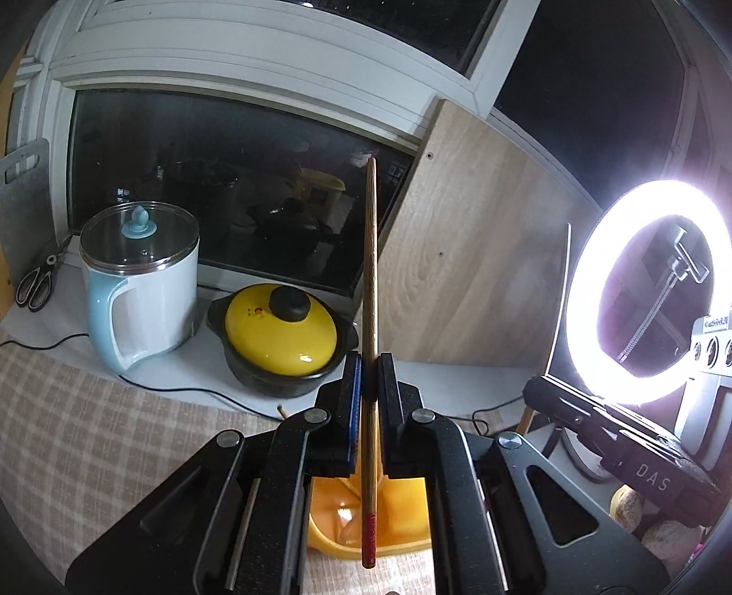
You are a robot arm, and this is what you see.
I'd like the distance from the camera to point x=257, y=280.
It's roughly 48cm from the lens.
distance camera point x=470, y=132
About 32cm from the camera.
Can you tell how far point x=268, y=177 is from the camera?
Approximately 39cm.
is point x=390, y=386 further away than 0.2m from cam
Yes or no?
No
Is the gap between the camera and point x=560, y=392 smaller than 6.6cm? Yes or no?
No
